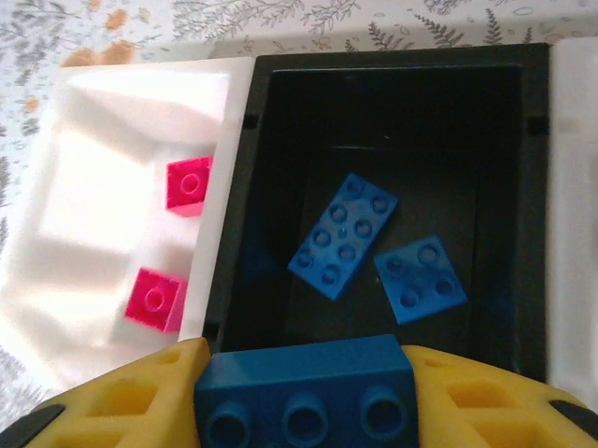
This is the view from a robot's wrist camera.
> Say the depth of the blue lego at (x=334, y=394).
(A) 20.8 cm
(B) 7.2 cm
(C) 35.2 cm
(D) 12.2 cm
B
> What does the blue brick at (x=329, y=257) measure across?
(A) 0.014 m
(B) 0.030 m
B
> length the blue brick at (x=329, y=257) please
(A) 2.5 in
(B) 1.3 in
A
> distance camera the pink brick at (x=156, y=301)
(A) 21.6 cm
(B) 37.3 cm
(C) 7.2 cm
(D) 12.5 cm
A
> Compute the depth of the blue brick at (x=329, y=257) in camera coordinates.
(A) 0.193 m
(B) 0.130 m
A
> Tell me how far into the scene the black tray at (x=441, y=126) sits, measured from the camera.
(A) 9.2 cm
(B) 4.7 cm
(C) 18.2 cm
C
